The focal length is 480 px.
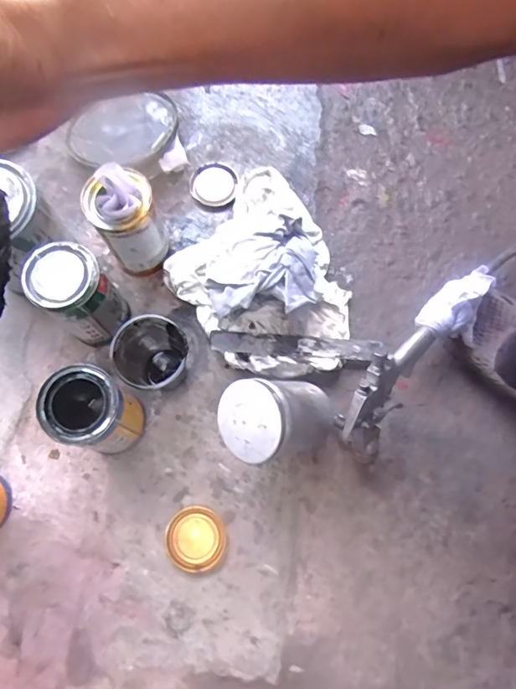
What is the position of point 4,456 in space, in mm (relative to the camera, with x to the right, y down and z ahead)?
(-291, 128, 549)

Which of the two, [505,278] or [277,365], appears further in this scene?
[505,278]

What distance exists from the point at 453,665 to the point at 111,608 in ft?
1.21

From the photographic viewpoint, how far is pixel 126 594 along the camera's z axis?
51.5 centimetres

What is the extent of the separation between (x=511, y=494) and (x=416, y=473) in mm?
113

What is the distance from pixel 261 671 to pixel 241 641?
3.4cm

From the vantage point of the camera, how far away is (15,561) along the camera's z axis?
1.724 ft

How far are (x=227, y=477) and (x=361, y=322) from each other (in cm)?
25.2

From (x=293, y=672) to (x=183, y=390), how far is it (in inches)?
12.68

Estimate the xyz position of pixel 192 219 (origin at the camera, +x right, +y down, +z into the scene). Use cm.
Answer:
(-8.7, -16.6, 63.3)

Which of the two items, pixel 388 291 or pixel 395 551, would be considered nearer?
pixel 395 551

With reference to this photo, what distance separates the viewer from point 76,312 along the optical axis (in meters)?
0.49

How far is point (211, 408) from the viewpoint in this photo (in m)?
0.56

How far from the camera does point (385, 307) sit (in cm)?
61.0

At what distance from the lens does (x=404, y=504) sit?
0.55 m

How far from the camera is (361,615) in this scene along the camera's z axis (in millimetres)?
517

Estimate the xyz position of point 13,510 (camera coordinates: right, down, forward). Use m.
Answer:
(-0.272, 0.185, 0.533)

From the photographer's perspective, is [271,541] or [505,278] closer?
[271,541]

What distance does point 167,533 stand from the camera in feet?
1.72

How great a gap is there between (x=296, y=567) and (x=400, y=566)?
11.7cm

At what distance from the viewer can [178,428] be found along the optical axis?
560 millimetres
